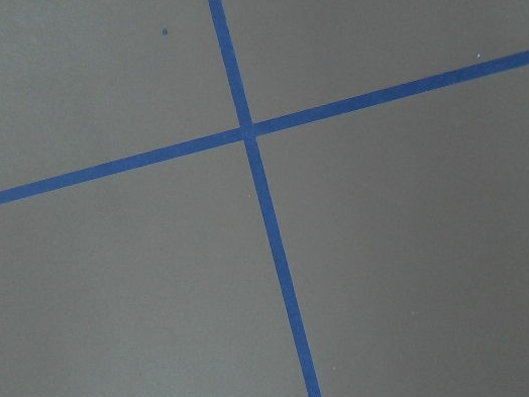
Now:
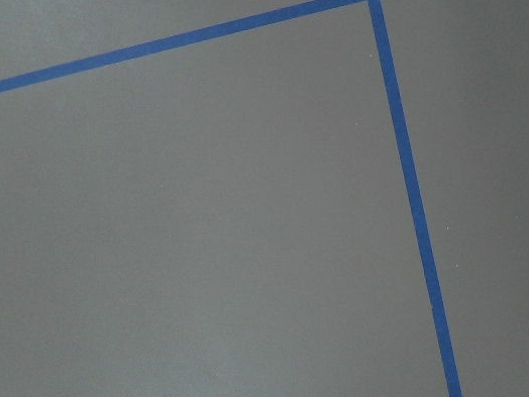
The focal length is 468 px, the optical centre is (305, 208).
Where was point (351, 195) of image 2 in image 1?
[238, 334]
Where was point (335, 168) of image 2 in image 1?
[220, 307]
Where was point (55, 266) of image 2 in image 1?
out of view
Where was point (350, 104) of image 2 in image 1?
[232, 244]
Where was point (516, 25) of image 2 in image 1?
[393, 162]
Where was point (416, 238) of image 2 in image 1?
[304, 376]
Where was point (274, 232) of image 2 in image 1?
[162, 373]
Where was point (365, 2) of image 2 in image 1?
[242, 142]
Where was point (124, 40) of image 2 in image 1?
[2, 183]
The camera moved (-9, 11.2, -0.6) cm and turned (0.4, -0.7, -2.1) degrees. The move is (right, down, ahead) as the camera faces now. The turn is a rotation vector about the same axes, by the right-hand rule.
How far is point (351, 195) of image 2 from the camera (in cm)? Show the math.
Match in image 1: (238, 334)
Lens distortion: small
With the camera's turn undone = (238, 334) rotated by (-0.4, 0.7, 2.1) degrees = (239, 335)
Shift in y = 335 - 195 = 140 px
Pixels from centre = 335 - 208 = 127 px
Depth = (focal length * move down - pixels from centre * move ahead) / shift = (468 * 11.2 - 127 * (-0.6)) / 140 = (5241.6 - (-76.2)) / 140 = 5317.8 / 140 = 38.0 cm
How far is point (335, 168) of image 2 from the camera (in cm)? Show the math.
Match in image 1: (220, 307)
Lens distortion: small
With the camera's turn undone = (220, 307) rotated by (-0.4, 0.7, 2.1) degrees = (222, 307)
Shift in y = 307 - 168 = 139 px
Pixels from centre = 307 - 208 = 99 px
Depth = (focal length * move down - pixels from centre * move ahead) / shift = (468 * 11.2 - 99 * (-0.6)) / 139 = (5241.6 - (-59.4)) / 139 = 5301 / 139 = 38.1 cm
